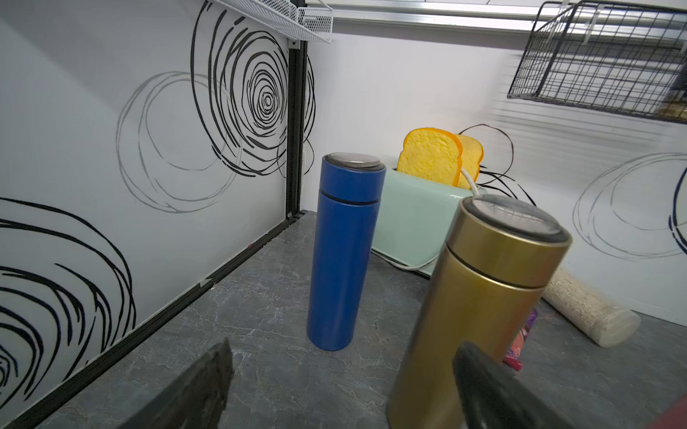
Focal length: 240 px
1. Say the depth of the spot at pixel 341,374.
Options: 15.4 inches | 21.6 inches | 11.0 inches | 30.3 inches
11.0 inches
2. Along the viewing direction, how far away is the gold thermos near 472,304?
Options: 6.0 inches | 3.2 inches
6.0 inches
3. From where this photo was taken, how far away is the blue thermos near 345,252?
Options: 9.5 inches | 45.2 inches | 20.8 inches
9.5 inches
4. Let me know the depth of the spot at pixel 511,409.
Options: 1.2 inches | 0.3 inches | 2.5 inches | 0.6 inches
2.5 inches
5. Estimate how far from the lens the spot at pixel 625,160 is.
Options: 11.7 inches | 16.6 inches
16.6 inches
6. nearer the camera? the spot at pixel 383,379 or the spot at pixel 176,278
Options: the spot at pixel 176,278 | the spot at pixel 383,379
the spot at pixel 383,379
